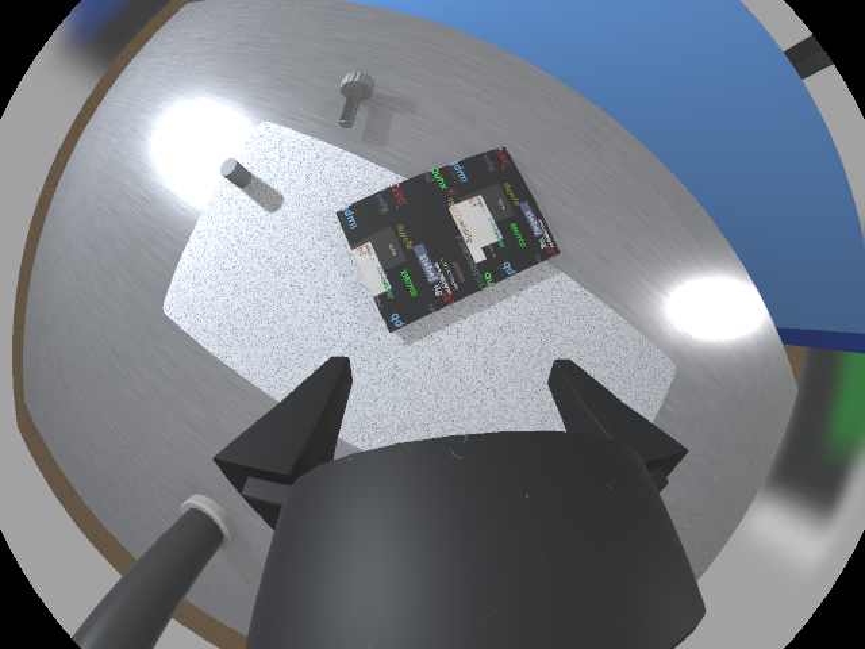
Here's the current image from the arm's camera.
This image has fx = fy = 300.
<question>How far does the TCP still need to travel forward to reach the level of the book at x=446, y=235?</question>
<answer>about 7.9 inches</answer>
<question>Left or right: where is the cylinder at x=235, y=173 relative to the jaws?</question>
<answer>left</answer>
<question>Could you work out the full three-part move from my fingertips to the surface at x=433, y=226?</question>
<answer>left by 0.2 inches, up by 0.5 inches, forward by 8.0 inches</answer>
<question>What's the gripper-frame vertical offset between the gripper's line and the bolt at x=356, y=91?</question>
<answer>up by 6.6 inches</answer>
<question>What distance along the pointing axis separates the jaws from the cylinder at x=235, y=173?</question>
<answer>about 8.0 inches</answer>
